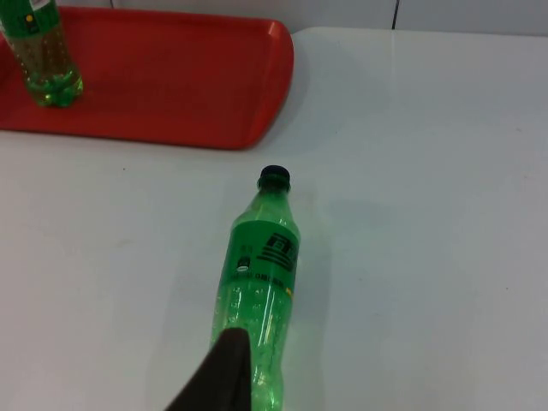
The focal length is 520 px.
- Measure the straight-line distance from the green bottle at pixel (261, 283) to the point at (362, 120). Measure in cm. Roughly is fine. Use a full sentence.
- Between the green bottle at pixel (261, 283) and the point at (362, 120), the distance is 29 centimetres.
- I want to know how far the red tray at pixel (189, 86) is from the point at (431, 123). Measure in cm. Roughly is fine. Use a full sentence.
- The point at (431, 123) lies at a distance from the red tray at pixel (189, 86) of about 29 centimetres.
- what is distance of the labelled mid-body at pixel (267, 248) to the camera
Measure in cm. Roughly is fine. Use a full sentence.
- Along the camera's viewing axis, the labelled mid-body at pixel (267, 248) is 41 centimetres out.
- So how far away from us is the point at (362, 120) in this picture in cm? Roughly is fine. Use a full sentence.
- The distance from the camera to the point at (362, 120) is 60 centimetres.
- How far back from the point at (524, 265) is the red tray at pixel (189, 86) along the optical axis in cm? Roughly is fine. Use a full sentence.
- The front-to-back separation from the point at (524, 265) back to the red tray at pixel (189, 86) is 17 centimetres.
